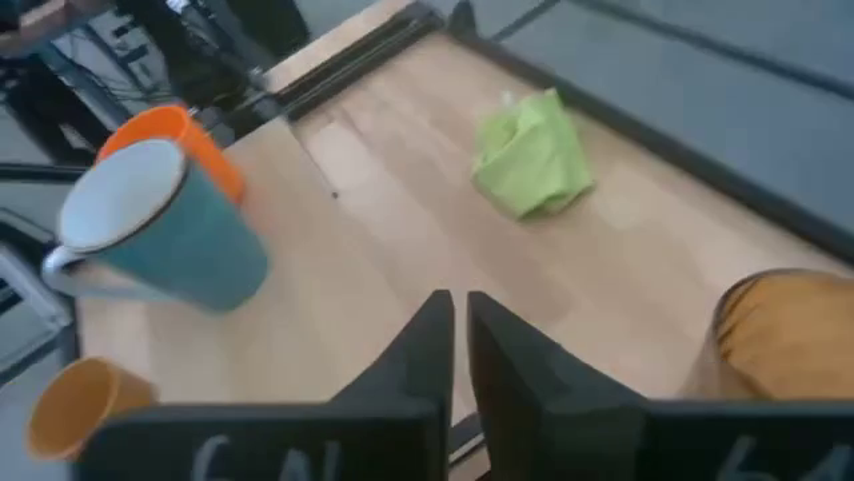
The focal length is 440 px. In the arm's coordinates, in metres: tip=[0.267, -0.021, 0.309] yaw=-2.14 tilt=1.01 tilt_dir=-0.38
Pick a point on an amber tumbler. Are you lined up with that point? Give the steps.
Amber tumbler: at (782, 333)
Spot straight below the gripper: (555, 480)
Error right in the picture ≈ 0.162 m
Error up in the picture ≈ 0.067 m
Picture right, in the arm's axes = (cos(yaw), sin(yaw)) = (cos(-2.14), sin(-2.14)) = (-0.539, -0.842)
Picture up, in the arm's axes = (-sin(yaw), cos(yaw)) = (0.842, -0.539)
Move = error right * picture right + error up * picture up = 0.162 * (-0.539, -0.842) + 0.067 * (0.842, -0.539) = (-0.031, -0.173) m
New position = tip + move = (0.267, -0.021) + (-0.031, -0.173) = (0.236, -0.194) m
Length of the move = sqrt((-0.031)^2 + (-0.173)^2) = 0.176 m
Lined up (within 0.02 m)? 0.176 >= 0.02, so no
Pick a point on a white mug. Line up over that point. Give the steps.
White mug: at (159, 229)
Spot straight below the gripper: (555, 480)
Error right in the picture ≈ -0.203 m
Error up in the picture ≈ 0.113 m
Picture right, in the arm's axes = (cos(yaw), sin(yaw)) = (cos(-2.14), sin(-2.14)) = (-0.539, -0.842)
Picture up, in the arm's axes = (-sin(yaw), cos(yaw)) = (0.842, -0.539)
Move = error right * picture right + error up * picture up = -0.203 * (-0.539, -0.842) + 0.113 * (0.842, -0.539) = (0.205, 0.110) m
New position = tip + move = (0.267, -0.021) + (0.205, 0.110) = (0.472, 0.089) m
Length of the move = sqrt(0.205^2 + 0.110^2) = 0.233 m
Lined up already (within 0.02 m)? 0.233 >= 0.02, so no
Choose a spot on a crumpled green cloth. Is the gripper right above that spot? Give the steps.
Crumpled green cloth: at (535, 152)
Spot straight below the gripper: (555, 480)
Error right in the picture ≈ 0.034 m (as if seen from straight overhead; perspective puts the point's pixel left of the landing spot)
Error up in the picture ≈ 0.323 m
Picture right, in the arm's axes = (cos(yaw), sin(yaw)) = (cos(-2.14), sin(-2.14)) = (-0.539, -0.842)
Picture up, in the arm's axes = (-sin(yaw), cos(yaw)) = (0.842, -0.539)
Move = error right * picture right + error up * picture up = 0.034 * (-0.539, -0.842) + 0.323 * (0.842, -0.539) = (0.254, -0.203) m
New position = tip + move = (0.267, -0.021) + (0.254, -0.203) = (0.521, -0.224) m
Length of the move = sqrt(0.254^2 + (-0.203)^2) = 0.325 m
Lined up (within 0.02 m)? 0.325 >= 0.02, so no
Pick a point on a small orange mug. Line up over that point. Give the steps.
Small orange mug: at (187, 134)
Spot straight below the gripper: (555, 480)
Error right in the picture ≈ -0.235 m
Error up in the picture ≈ 0.224 m
Picture right, in the arm's axes = (cos(yaw), sin(yaw)) = (cos(-2.14), sin(-2.14)) = (-0.539, -0.842)
Picture up, in the arm's axes = (-sin(yaw), cos(yaw)) = (0.842, -0.539)
Move = error right * picture right + error up * picture up = -0.235 * (-0.539, -0.842) + 0.224 * (0.842, -0.539) = (0.315, 0.077) m
New position = tip + move = (0.267, -0.021) + (0.315, 0.077) = (0.582, 0.056) m
Length of the move = sqrt(0.315^2 + 0.077^2) = 0.324 m
Lined up already (within 0.02 m)? 0.324 >= 0.02, so no
